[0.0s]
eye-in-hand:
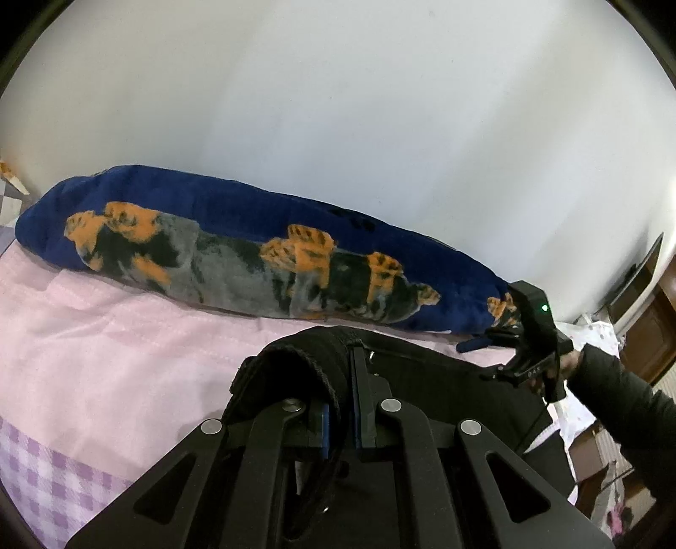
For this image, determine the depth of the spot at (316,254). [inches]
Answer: 10.1 inches.
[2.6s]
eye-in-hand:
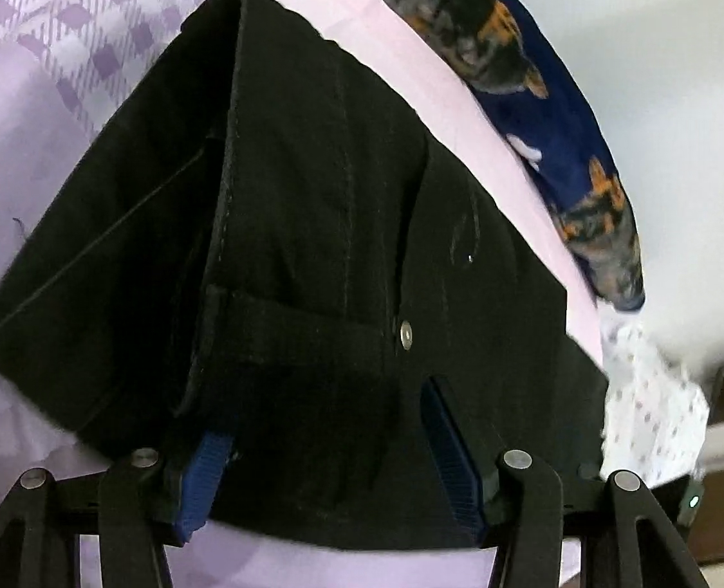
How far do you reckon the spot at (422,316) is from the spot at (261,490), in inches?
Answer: 4.0 inches.
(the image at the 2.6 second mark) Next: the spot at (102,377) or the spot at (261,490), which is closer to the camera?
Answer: The spot at (102,377).
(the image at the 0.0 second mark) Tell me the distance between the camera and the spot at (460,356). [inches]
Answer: 16.8 inches.
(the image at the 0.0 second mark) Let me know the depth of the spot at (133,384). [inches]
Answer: 5.8 inches.
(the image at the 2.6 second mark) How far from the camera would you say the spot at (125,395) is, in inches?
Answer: 3.9 inches.
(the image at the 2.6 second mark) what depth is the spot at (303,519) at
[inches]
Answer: 5.4 inches.
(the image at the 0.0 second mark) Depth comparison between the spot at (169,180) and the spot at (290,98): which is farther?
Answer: The spot at (290,98).
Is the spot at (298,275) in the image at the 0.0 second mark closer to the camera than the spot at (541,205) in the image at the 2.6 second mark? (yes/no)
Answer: Yes.
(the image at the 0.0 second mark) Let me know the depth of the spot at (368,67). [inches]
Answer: 9.4 inches.
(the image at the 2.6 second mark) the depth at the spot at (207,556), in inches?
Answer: 4.3 inches.
